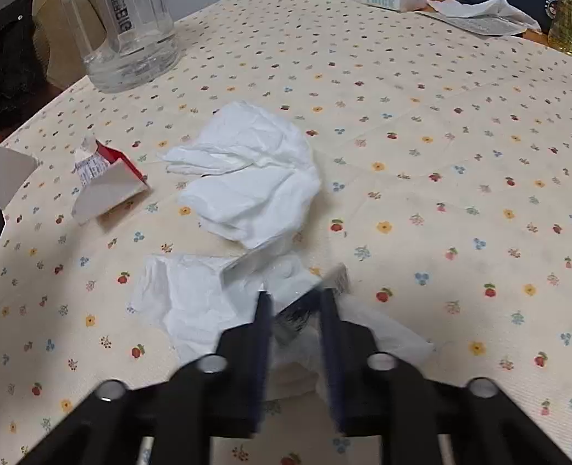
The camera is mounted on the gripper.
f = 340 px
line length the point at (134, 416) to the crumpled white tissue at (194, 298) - 0.091 meters
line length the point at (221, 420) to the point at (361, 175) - 0.168 meters
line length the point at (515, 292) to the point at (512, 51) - 0.348 meters
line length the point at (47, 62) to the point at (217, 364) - 0.667 meters
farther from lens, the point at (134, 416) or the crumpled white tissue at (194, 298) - The crumpled white tissue at (194, 298)
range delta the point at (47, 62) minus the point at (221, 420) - 0.387 meters
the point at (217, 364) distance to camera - 0.079 meters
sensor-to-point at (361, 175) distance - 0.202 meters
